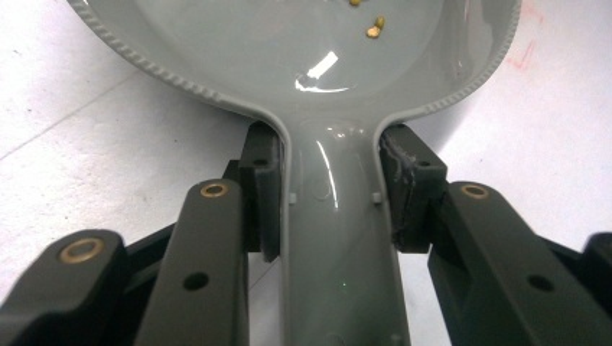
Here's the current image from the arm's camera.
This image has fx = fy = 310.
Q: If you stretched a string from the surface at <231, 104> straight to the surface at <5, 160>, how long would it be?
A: 3.4 inches
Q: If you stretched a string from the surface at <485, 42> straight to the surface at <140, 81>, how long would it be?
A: 5.4 inches
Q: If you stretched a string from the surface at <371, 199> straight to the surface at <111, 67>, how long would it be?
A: 4.5 inches
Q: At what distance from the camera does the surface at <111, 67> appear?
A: 4.9 inches
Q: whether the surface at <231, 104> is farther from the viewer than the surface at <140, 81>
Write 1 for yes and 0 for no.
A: 0
